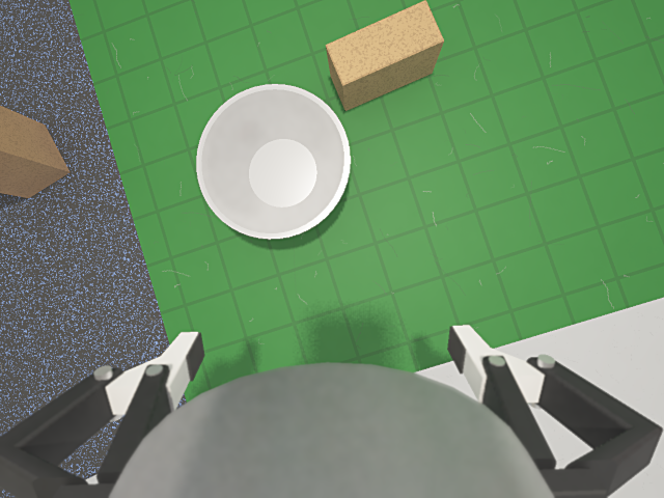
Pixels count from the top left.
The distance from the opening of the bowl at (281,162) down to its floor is 0.030 meters.
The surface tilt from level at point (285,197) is 0°.
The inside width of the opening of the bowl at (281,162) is 0.087 meters.
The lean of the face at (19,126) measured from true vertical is 0°.
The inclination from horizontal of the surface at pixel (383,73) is 89°.
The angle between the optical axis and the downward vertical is 5°.
